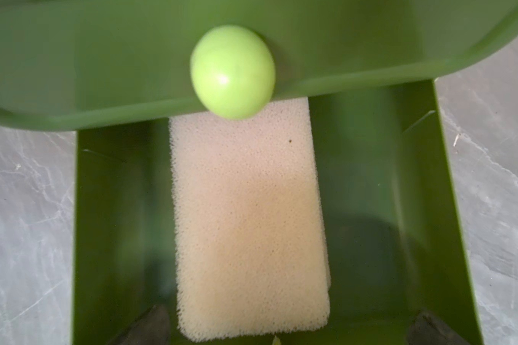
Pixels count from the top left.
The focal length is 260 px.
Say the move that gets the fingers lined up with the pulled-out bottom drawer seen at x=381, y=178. That's 7.0 cm to the right and 0.5 cm up.
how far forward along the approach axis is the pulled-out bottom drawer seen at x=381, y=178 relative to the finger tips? 10.0 cm from the fingertips.
